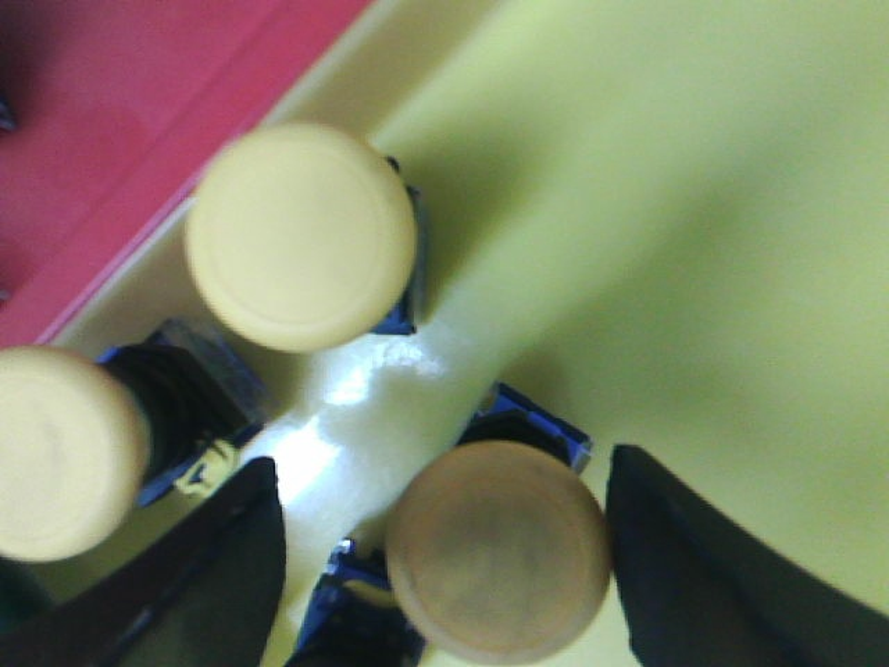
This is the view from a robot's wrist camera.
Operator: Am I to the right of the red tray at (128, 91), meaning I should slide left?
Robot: yes
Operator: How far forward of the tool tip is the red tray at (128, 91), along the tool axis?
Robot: I'd say 4.1 in.
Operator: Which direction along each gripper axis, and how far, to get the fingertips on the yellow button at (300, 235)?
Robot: Go 1.0 in left, 1.7 in up and 0.6 in forward.
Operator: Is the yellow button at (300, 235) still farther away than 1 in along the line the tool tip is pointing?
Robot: no
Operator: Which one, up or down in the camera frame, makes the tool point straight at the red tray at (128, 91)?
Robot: Direction: up.
